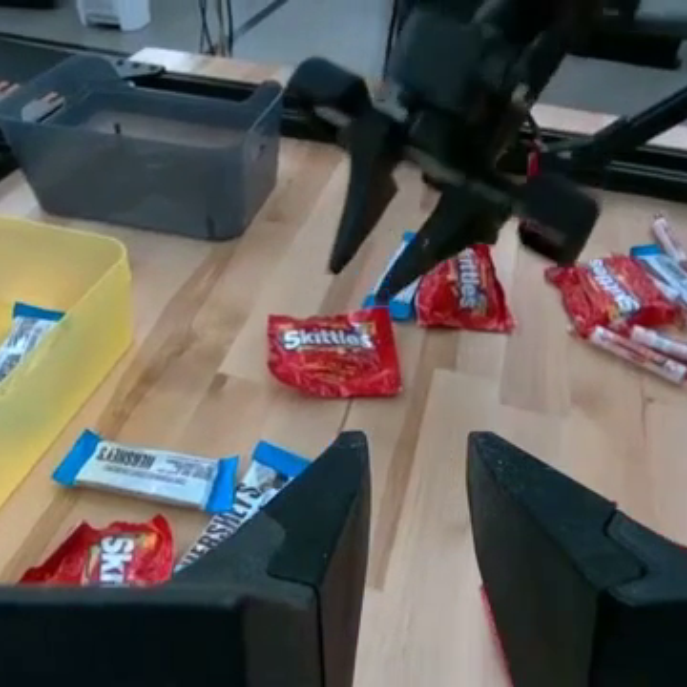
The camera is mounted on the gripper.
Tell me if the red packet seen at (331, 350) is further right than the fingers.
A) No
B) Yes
A
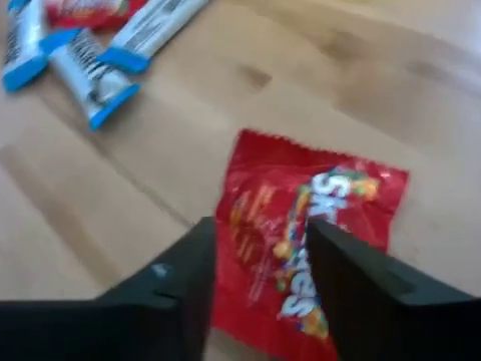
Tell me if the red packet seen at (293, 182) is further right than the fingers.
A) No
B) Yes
B
